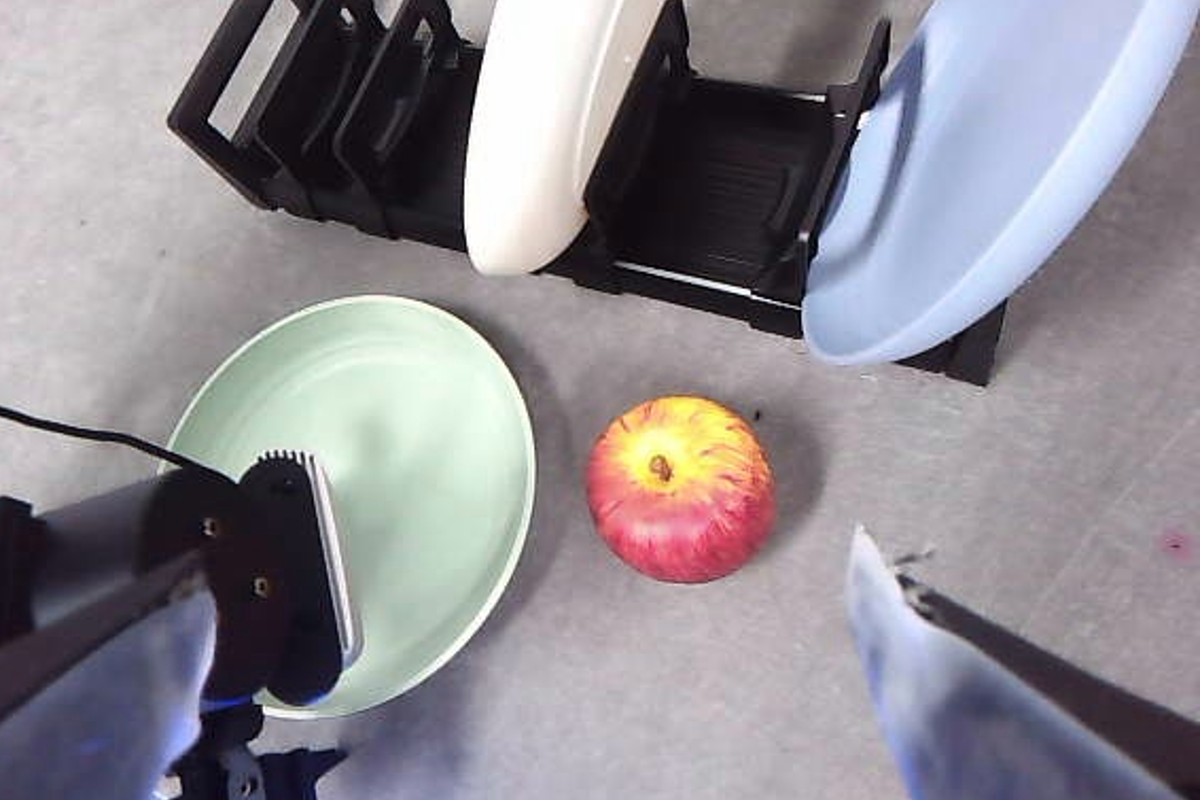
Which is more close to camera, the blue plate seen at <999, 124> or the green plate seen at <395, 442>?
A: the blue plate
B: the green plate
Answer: A
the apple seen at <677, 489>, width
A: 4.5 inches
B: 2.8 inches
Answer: B
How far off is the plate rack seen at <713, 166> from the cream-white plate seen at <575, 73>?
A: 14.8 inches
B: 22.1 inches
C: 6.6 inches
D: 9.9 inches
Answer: C
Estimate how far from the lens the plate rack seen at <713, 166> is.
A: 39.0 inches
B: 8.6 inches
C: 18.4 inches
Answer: C
